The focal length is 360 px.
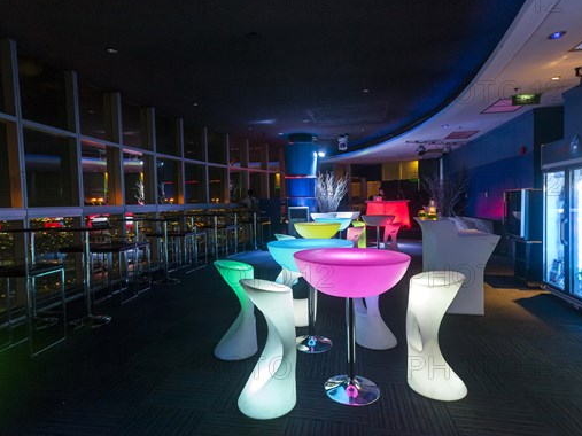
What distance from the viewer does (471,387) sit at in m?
2.23

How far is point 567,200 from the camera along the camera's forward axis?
12.8ft

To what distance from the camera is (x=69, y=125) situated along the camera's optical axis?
15.1 feet

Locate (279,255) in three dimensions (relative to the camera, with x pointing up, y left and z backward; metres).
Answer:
(-0.27, 0.08, -2.55)

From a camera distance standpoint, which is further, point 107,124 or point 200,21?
point 107,124

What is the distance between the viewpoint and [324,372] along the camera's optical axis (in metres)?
2.46

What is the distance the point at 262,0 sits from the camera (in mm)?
2936

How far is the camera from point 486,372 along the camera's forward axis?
2.42 metres

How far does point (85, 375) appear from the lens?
2442 mm

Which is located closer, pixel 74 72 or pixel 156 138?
pixel 74 72

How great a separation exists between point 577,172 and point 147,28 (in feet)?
15.3

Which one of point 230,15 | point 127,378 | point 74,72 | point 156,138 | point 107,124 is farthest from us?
point 156,138

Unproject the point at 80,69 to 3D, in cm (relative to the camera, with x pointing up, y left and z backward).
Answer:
(184, 260, -440)

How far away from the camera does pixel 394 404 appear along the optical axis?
207 cm

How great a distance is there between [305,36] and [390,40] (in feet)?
3.02

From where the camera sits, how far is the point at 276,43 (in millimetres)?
3723

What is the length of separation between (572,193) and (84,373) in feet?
16.1

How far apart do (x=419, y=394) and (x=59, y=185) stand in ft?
16.3

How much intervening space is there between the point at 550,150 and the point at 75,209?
580 cm

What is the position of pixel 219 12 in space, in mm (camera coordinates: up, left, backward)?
(1793, 619, -3098)

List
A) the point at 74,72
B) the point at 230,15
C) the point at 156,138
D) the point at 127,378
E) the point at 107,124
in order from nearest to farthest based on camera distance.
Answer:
the point at 127,378 < the point at 230,15 < the point at 74,72 < the point at 107,124 < the point at 156,138

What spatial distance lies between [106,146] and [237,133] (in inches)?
155

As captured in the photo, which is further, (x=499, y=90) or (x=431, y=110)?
(x=431, y=110)
